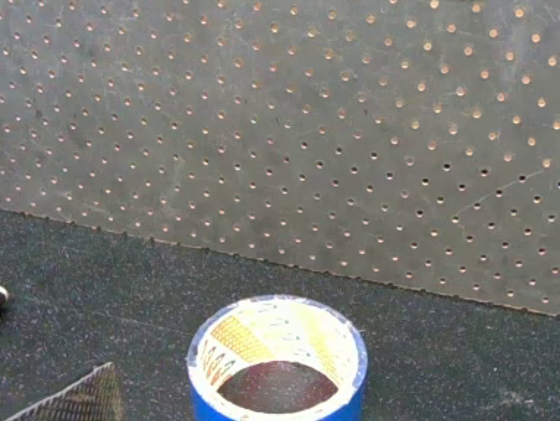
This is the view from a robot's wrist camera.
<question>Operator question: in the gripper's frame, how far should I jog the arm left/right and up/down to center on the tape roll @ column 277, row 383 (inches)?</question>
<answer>1.7in left, 5.9in down</answer>
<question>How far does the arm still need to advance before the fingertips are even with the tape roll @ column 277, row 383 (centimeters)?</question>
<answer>13.3cm</answer>
